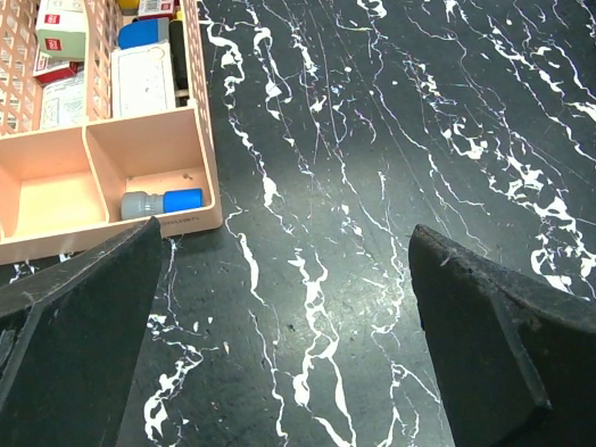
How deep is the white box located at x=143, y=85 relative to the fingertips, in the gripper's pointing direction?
236 mm in the pointing direction.

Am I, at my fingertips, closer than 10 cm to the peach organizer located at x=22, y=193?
no

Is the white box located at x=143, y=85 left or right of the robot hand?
Left, as far as I can tell.

